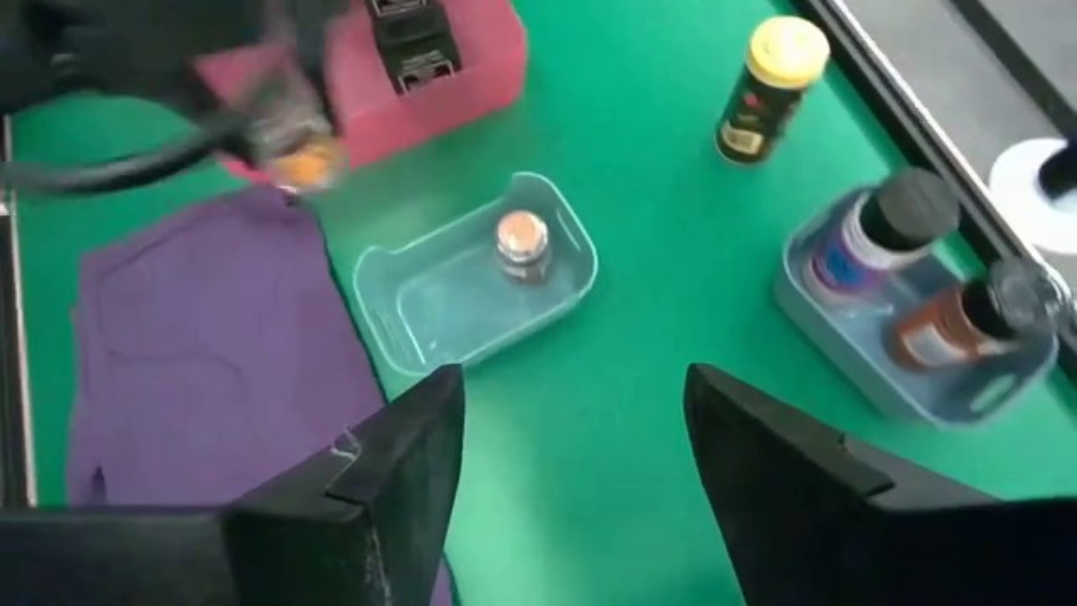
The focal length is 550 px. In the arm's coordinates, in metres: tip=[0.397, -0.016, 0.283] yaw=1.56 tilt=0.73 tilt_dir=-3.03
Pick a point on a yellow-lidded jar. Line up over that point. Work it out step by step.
Yellow-lidded jar: at (786, 47)
Where the gripper would land: (599, 475)
Error right in the image ≈ 0.132 m
Error up in the image ≈ 0.256 m
Image right, in the arm's axes = (cos(yaw), sin(yaw)) = (cos(1.56), sin(1.56)) = (0.011, 1.000)
Image up, in the arm's axes = (-sin(yaw), cos(yaw)) = (-1.000, 0.011)
Move = error right × image right + error up × image up = 0.132 × (0.011, 1.000) + 0.256 × (-1.000, 0.011) = (-0.255, 0.135) m
Goal = tip + move = (0.397, -0.016) + (-0.255, 0.135) = (0.142, 0.119) m
Distance to move = √((-0.255)² + 0.135²) = 0.289 m
Lined up already (within 0.02 m)? 0.289 ≥ 0.02, so no
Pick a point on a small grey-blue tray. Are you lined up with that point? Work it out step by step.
Small grey-blue tray: at (954, 396)
Where the gripper would land: (599, 475)
Error right in the image ≈ 0.241 m
Error up in the image ≈ 0.049 m
Image right, in the arm's axes = (cos(yaw), sin(yaw)) = (cos(1.56), sin(1.56)) = (0.011, 1.000)
Image up, in the arm's axes = (-sin(yaw), cos(yaw)) = (-1.000, 0.011)
Move = error right × image right + error up × image up = 0.241 × (0.011, 1.000) + 0.049 × (-1.000, 0.011) = (-0.046, 0.242) m
Goal = tip + move = (0.397, -0.016) + (-0.046, 0.242) = (0.351, 0.226) m
Distance to move = √((-0.046)² + 0.242²) = 0.246 m
Lined up (within 0.02 m)? 0.246 ≥ 0.02, so no
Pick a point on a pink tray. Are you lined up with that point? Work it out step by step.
Pink tray: at (391, 120)
Where the gripper would land: (599, 475)
Error right in the image ≈ -0.152 m
Error up in the image ≈ 0.265 m
Image right, in the arm's axes = (cos(yaw), sin(yaw)) = (cos(1.56), sin(1.56)) = (0.011, 1.000)
Image up, in the arm's axes = (-sin(yaw), cos(yaw)) = (-1.000, 0.011)
Move = error right × image right + error up × image up = -0.152 × (0.011, 1.000) + 0.265 × (-1.000, 0.011) = (-0.267, -0.149) m
Goal = tip + move = (0.397, -0.016) + (-0.267, -0.149) = (0.130, -0.165) m
Distance to move = √((-0.267)² + (-0.149)²) = 0.306 m
Lined up (within 0.02 m)? 0.306 ≥ 0.02, so no
